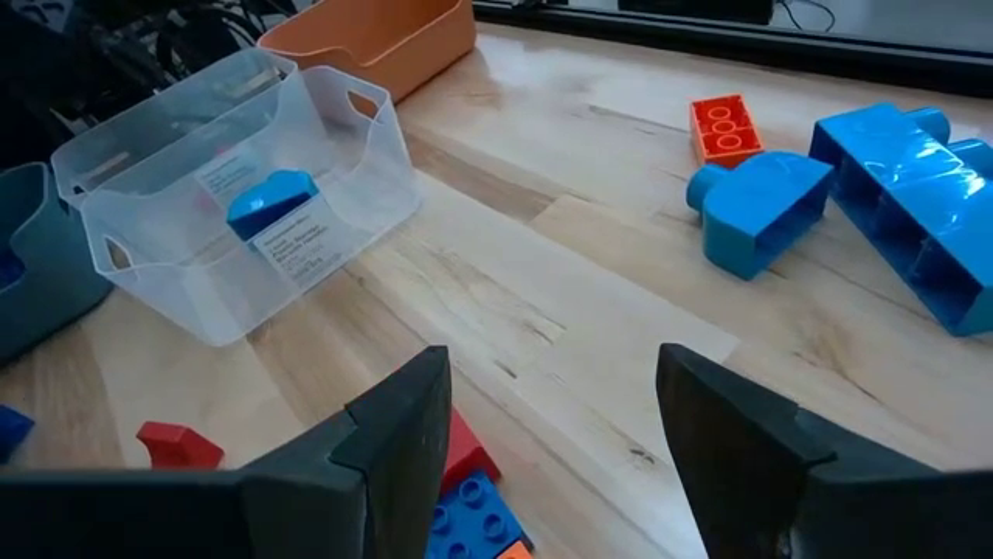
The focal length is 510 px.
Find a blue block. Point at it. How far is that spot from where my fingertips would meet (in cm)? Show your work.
Where the fingertips would meet: at (554, 368), depth ≈ 10.9 cm
Blue block: at (756, 201), depth ≈ 24.5 cm
Forward = object depth − fingertip depth = 24.5 − 10.9 = 13.6 cm
Right of the fingertips ≈ 11.2 cm
Down from the fingertips ≈ -5.8 cm
Distance = √(forward² + right² + down²) = √(13.6² + 11.2² + (-5.8)²) = 18.5 cm
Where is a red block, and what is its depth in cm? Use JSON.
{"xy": [177, 444], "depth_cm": 24.2}
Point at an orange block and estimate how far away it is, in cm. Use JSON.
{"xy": [722, 126], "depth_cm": 31.0}
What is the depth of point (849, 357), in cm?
21.3
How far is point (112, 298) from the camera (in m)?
0.399
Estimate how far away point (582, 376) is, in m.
0.242
